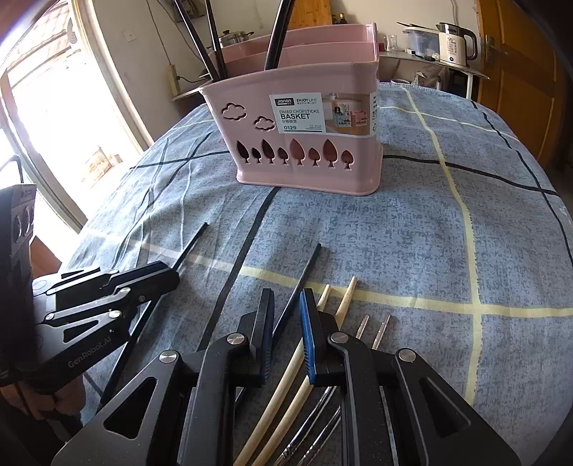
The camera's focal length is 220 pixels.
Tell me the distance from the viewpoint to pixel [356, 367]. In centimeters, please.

About 6.1 cm

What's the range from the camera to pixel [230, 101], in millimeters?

About 147 mm

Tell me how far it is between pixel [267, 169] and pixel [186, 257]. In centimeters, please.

About 10.8 cm

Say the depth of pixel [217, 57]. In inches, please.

About 5.8 in

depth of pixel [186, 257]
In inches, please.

About 6.7 in

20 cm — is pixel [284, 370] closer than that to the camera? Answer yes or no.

Yes

